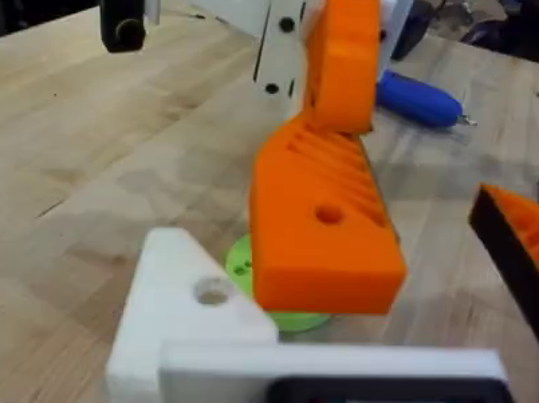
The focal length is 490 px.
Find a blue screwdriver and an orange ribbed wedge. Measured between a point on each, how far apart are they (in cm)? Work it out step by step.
Blue screwdriver: at (416, 98), depth ≈ 58.9 cm
Orange ribbed wedge: at (323, 229), depth ≈ 12.8 cm
Gap across the image ≈ 20.2 cm
Depth gap = 58.9 - 12.8 = 46.1 cm
Straight-line distance = √(gap across the image² + depth gap²) = √(20.2² + 46.1²) = 50.3 cm
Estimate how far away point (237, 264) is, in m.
0.358
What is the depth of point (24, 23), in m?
2.593
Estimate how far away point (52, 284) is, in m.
0.346
